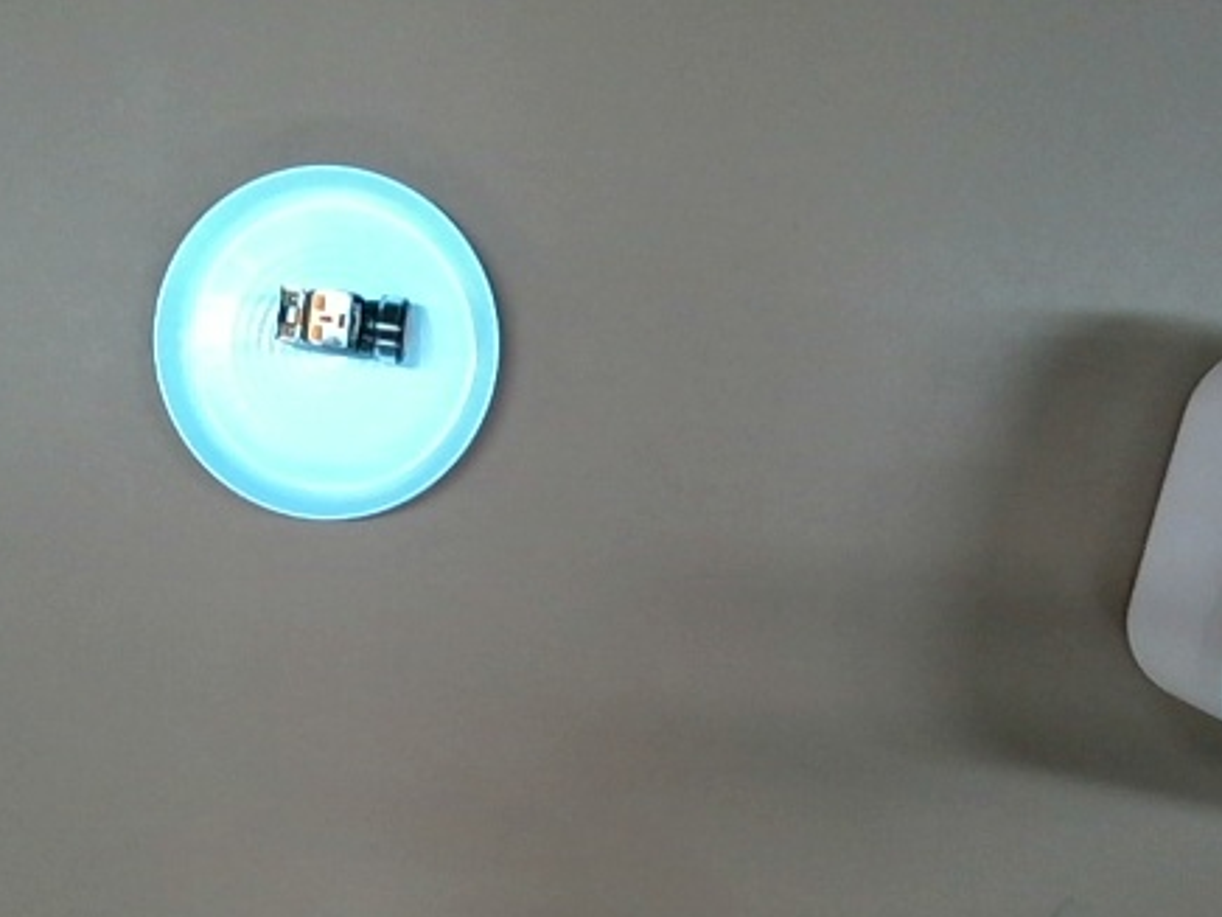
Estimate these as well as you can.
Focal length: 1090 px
The blue plate is roughly 18.4cm across.
The distance from the camera to the blue plate is 59.8cm.
